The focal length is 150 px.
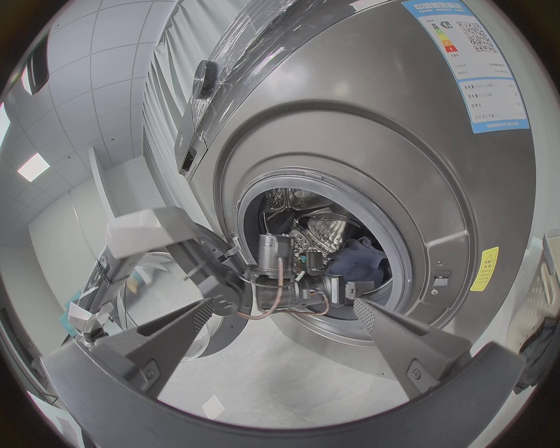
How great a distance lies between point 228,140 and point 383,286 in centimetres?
36.5

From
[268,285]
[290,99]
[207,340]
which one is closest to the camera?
[290,99]

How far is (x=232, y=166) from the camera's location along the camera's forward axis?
236mm

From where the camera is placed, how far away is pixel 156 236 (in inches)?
6.91

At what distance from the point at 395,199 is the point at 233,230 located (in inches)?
12.84

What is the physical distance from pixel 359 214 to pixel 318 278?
0.495 ft

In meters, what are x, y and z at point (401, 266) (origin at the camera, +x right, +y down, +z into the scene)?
(0.128, 0.046, 0.130)

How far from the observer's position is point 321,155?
0.140 meters

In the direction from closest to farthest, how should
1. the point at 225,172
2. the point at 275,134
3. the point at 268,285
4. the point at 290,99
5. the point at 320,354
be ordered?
the point at 290,99 < the point at 275,134 < the point at 268,285 < the point at 225,172 < the point at 320,354

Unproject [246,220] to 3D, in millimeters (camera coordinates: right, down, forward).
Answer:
(-67, -5, 300)

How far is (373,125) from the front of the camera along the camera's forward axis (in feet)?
0.307

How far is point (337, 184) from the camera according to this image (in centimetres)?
14.1

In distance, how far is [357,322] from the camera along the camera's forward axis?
0.228 meters

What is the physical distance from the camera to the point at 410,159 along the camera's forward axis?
0.089 m

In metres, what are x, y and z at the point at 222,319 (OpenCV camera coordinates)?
(-0.159, 0.268, 0.360)

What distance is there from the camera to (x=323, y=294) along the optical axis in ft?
0.789

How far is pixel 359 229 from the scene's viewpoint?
1.507 feet

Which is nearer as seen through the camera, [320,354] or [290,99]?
[290,99]

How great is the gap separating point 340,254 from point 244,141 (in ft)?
1.385

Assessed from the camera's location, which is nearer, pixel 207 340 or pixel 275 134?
pixel 275 134

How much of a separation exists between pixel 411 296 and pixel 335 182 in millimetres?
167

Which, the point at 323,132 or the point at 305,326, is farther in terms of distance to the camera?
the point at 305,326

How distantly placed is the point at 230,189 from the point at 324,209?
13.53 inches
